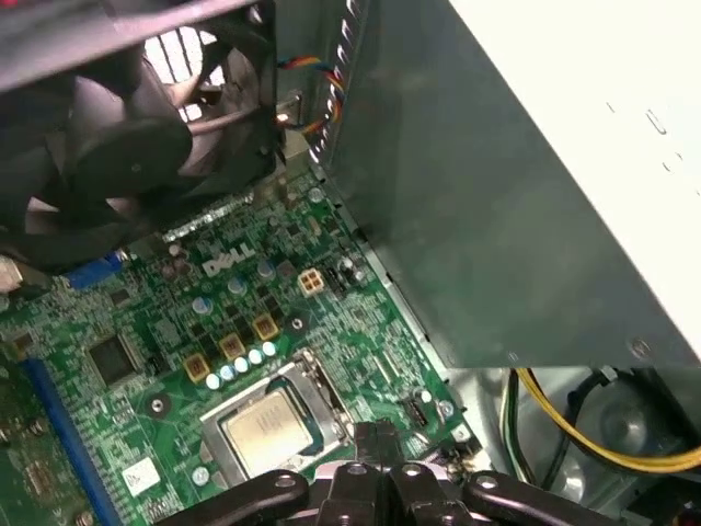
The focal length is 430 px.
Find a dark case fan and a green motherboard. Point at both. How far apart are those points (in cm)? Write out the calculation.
Dark case fan: at (103, 164), depth ≈ 12.0 cm
Green motherboard: at (225, 361), depth ≈ 21.0 cm
Offset across the image ≈ 7.4 cm
Depth offset = 21.0 - 12.0 = 9.0 cm
Distance = √(offset across the image² + depth offset²) = √(7.4² + 9.0²) = 11.7 cm
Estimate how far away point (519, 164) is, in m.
0.112
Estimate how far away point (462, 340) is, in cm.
19.9
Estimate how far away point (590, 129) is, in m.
0.103
